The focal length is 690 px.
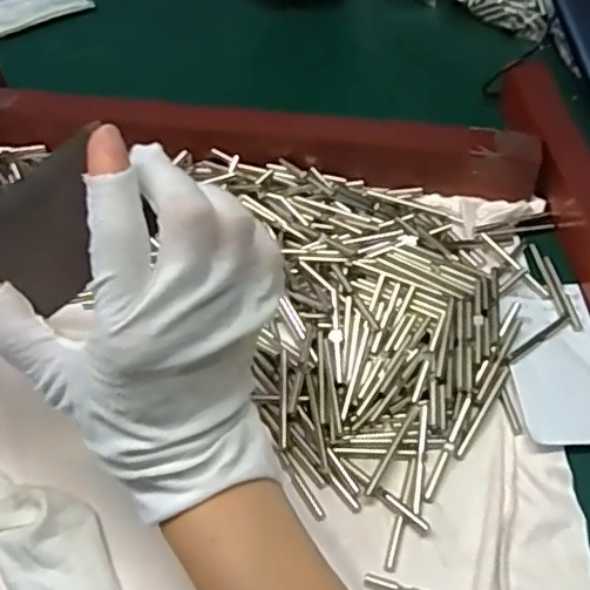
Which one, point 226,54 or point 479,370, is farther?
point 226,54

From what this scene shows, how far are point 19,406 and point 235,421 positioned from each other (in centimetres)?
15.4

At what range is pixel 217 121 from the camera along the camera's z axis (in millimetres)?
451

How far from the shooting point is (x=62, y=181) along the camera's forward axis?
262 millimetres

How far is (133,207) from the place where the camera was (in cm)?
24.2

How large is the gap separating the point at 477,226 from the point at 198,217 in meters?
0.246

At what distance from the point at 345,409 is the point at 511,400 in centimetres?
8.8

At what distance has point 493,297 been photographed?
39.0 centimetres

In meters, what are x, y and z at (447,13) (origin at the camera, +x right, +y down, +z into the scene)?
(0.135, -0.249, 0.595)

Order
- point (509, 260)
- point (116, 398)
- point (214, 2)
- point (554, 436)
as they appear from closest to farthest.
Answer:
point (116, 398)
point (554, 436)
point (509, 260)
point (214, 2)

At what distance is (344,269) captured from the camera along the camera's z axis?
1.322ft

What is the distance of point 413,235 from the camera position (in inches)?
16.21

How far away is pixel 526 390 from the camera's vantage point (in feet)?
1.178

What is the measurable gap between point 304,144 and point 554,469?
0.809 ft

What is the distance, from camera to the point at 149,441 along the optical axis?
0.262 meters

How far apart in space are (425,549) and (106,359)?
175mm

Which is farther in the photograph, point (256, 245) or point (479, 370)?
point (479, 370)

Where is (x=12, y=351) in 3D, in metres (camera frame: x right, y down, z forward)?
(-0.107, 0.021, 0.267)

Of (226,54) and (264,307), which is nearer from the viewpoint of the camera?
(264,307)

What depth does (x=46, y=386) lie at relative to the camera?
0.270 metres

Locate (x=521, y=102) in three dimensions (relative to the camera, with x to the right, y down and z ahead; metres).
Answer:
(0.157, -0.133, 0.467)

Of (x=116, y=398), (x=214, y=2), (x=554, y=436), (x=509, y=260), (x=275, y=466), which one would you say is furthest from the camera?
(x=214, y=2)

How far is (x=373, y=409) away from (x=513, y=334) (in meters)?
0.090
